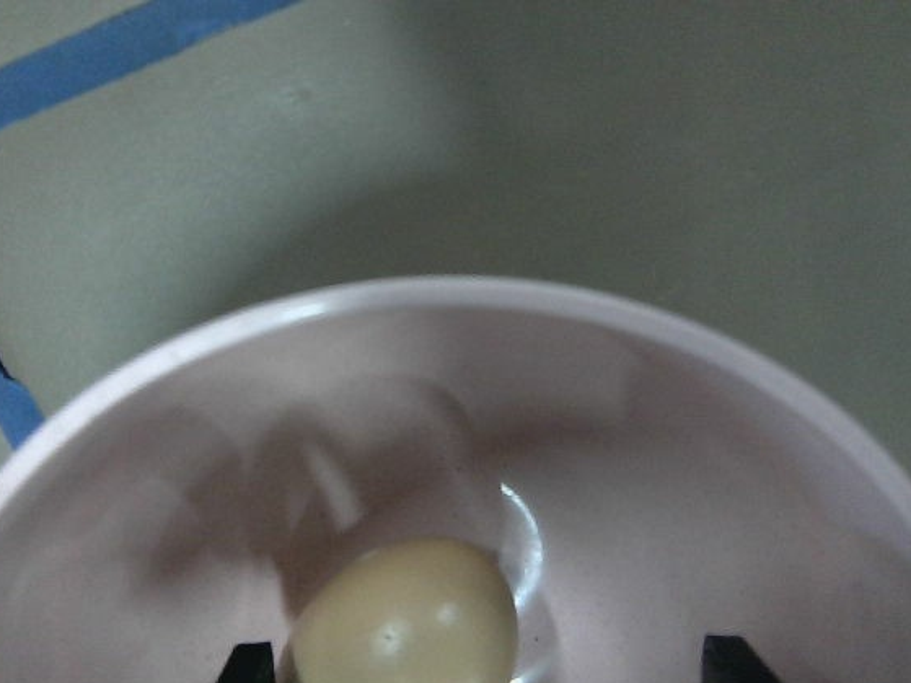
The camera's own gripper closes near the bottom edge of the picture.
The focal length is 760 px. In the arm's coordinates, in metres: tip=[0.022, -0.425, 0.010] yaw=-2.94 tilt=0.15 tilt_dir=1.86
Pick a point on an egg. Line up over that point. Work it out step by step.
Egg: at (400, 656)
Spot straight below the gripper: (483, 665)
Gap right in the image ~ -0.017 m
Gap up in the image ~ 0.016 m
Image right, in the arm's axes = (cos(yaw), sin(yaw)) = (cos(-2.94), sin(-2.94)) = (-0.980, -0.200)
Image up, in the arm's axes = (-sin(yaw), cos(yaw)) = (0.200, -0.980)
Move = gap right * image right + gap up * image up = -0.017 * (-0.980, -0.200) + 0.016 * (0.200, -0.980) = (0.020, -0.012) m
Goal = tip + move = (0.022, -0.425) + (0.020, -0.012) = (0.042, -0.437) m
Distance to move = sqrt(0.020**2 + (-0.012)**2) = 0.023 m
Lined up before the move (within 0.02 m)? 0.023 >= 0.02, so no
